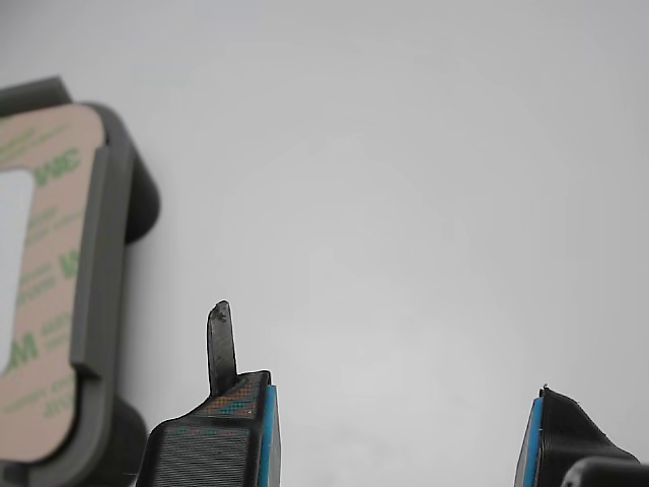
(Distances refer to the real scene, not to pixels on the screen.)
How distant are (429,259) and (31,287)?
6.64 inches

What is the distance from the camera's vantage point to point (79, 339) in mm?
231

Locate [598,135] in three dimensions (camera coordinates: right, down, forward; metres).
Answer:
(0.131, -0.062, 0.320)

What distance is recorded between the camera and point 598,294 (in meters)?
0.29

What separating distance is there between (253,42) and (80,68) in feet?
0.34

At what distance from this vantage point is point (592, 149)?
317mm

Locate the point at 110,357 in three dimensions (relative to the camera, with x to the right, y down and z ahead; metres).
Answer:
(-0.085, 0.037, 0.248)

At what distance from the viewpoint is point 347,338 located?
11.40 inches

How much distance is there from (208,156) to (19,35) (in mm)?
186

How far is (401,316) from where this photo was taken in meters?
0.29

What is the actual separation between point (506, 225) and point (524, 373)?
6.8 cm

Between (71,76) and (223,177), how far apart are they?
0.13 metres

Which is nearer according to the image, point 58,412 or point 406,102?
point 58,412

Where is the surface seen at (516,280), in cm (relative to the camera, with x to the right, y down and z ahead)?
(7.7, 0.9, 29.3)

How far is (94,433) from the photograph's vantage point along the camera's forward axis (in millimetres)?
233

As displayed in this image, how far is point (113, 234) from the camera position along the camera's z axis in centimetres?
26.3

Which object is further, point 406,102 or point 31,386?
point 406,102

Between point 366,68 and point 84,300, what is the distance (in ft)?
0.63

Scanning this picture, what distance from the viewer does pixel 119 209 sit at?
27.1 cm

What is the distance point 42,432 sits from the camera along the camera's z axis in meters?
0.23
